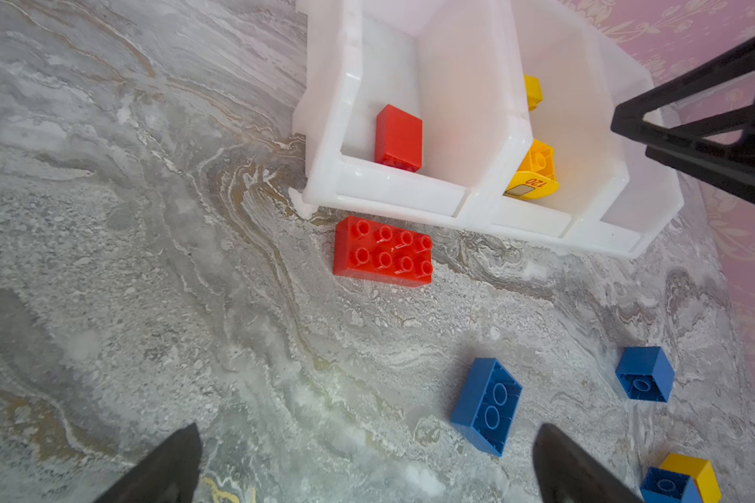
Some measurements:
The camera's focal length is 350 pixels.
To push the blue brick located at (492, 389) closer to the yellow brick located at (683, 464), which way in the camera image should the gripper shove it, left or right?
right
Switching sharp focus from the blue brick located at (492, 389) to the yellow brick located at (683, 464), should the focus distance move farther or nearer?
farther
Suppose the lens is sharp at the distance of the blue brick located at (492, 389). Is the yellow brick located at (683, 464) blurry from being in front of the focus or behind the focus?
behind the focus
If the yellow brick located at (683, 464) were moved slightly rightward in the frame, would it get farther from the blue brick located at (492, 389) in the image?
yes
